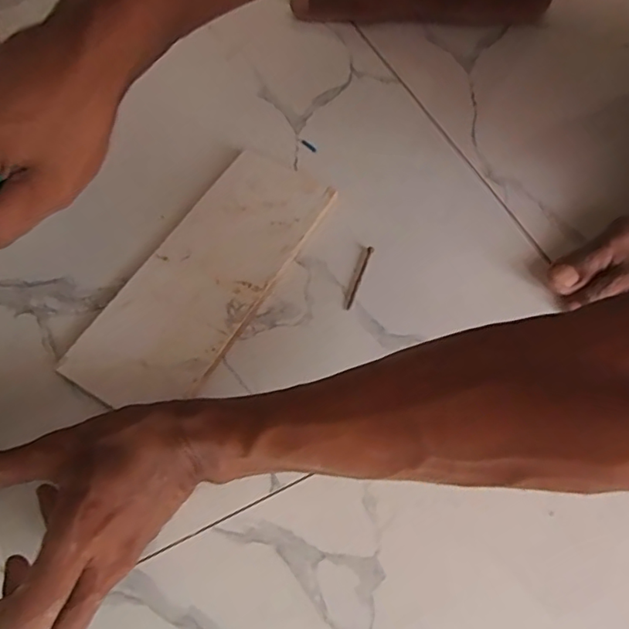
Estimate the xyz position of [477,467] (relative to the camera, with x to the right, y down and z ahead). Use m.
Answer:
(0.070, 0.066, 0.235)

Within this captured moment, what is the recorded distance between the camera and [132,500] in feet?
0.896

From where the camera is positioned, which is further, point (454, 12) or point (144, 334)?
point (454, 12)

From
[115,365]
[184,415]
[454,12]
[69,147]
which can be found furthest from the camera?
[454,12]

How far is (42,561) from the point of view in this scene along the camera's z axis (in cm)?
24.1

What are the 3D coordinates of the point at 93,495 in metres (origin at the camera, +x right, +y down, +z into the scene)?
(-0.106, 0.087, 0.260)

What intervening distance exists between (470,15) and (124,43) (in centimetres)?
39.0

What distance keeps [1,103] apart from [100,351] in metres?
0.171

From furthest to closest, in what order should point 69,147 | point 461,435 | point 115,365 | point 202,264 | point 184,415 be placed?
point 202,264 > point 115,365 > point 184,415 > point 69,147 > point 461,435

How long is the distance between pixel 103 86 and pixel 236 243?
0.526 ft

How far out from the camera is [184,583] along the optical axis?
1.023 ft

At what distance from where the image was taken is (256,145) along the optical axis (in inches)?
18.04

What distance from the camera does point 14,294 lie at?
399mm

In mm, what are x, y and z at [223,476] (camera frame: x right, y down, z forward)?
(-51, 92, 309)

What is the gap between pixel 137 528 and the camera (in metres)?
0.274

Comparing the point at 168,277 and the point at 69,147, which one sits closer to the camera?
the point at 69,147

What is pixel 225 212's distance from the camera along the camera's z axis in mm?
420

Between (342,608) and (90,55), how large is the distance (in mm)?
314

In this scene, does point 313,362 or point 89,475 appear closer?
point 89,475

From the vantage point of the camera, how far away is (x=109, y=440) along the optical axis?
28.7cm

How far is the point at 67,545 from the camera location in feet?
0.803

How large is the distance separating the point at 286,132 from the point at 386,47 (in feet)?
0.511

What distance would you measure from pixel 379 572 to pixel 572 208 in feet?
1.014
